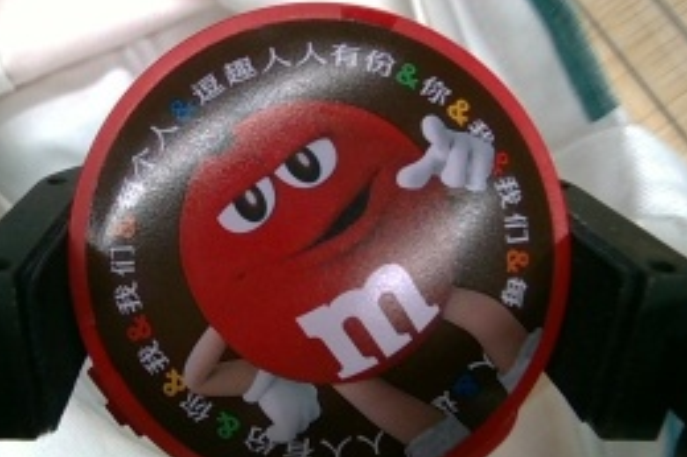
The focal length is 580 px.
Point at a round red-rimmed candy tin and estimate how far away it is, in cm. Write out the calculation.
Pixel: (321, 220)
Edges: (72, 253), (566, 253)
Apparent size = 566 − 72 = 494 px
True size ≈ 6.6 cm
Depth = focal length × true size / apparent size = 580 × 6.6 / 494 = 7.7 cm
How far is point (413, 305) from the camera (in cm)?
7.5
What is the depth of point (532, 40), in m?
0.151
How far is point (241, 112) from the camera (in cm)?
7.4
